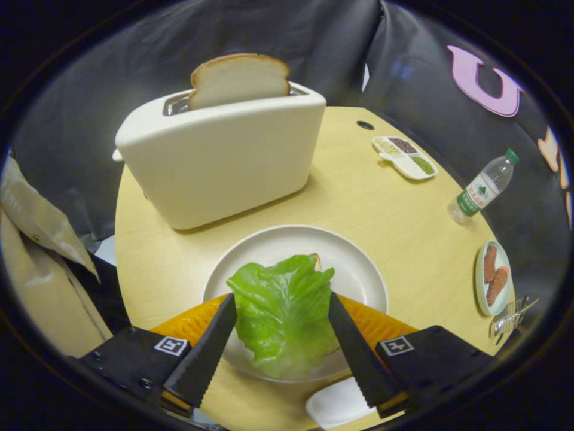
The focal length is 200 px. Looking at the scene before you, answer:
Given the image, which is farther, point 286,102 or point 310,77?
point 310,77

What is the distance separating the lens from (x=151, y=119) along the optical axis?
0.12 metres

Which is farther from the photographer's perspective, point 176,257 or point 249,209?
point 249,209

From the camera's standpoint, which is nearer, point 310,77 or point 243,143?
point 243,143

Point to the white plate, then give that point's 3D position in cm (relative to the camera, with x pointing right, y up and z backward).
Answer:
(357, 251), at (8.2, -4.8, -21.6)

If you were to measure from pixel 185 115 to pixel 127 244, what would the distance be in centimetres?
23.9

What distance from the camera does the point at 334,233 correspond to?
0.22m

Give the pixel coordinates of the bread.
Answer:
(315,258)

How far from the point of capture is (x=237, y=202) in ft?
0.79

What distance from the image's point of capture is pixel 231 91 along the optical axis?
5.23 inches

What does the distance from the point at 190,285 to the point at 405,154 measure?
51.1 cm

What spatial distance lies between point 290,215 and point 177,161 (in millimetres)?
178

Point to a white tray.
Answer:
(336, 404)

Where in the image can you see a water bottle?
(482, 188)

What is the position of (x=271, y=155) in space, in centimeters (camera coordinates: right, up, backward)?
(-1.7, 7.2, -19.8)

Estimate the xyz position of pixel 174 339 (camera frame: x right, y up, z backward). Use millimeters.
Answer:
(-55, -67, -64)

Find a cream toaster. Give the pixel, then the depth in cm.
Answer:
[225,155], 16.9 cm

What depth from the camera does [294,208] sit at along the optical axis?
0.29 m

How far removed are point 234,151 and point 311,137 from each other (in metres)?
0.09

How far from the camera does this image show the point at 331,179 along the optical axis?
1.085 feet

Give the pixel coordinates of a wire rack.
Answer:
(509, 320)

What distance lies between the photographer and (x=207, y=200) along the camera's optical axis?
0.21 meters

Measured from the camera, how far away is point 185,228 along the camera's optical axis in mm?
238
